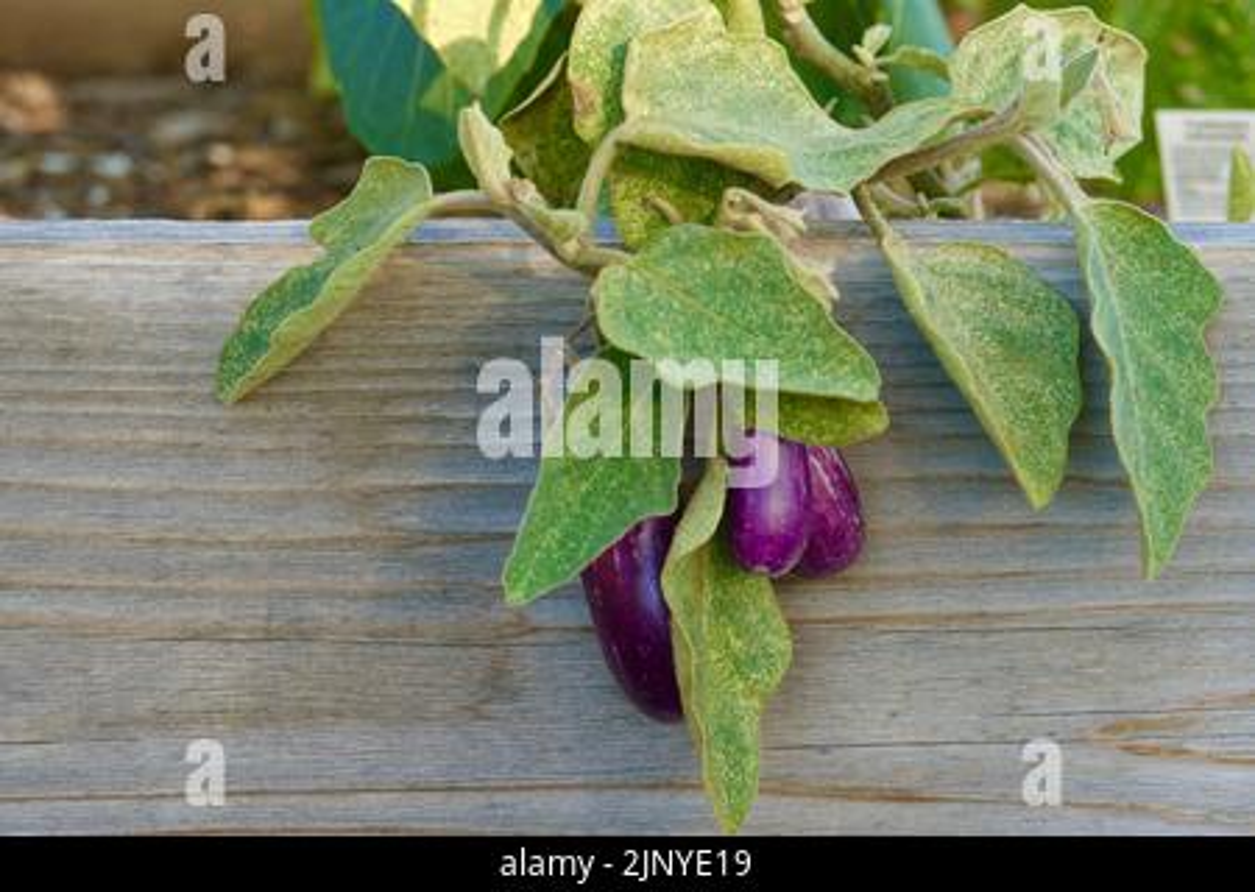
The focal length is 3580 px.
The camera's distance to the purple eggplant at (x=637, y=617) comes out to 1.4 meters.
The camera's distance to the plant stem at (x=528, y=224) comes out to 1.4 meters.
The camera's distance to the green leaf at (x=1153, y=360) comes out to 1.4 meters.
